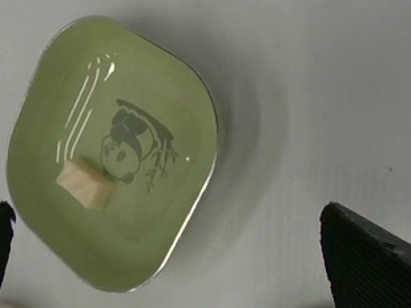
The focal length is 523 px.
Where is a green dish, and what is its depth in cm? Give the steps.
Position in the image: (36, 123)
Endpoints: (55, 253), (161, 48)
Span in the image = sqrt((161 - 55)^2 + (253 - 48)^2) = 231 px
Actual span: about 14.2 cm
Depth = focal length * actual span / span in the image = 523 * 14.2 / 231 = 32.1 cm
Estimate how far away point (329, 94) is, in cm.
26.2
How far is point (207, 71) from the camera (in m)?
0.30
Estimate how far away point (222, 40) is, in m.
0.30
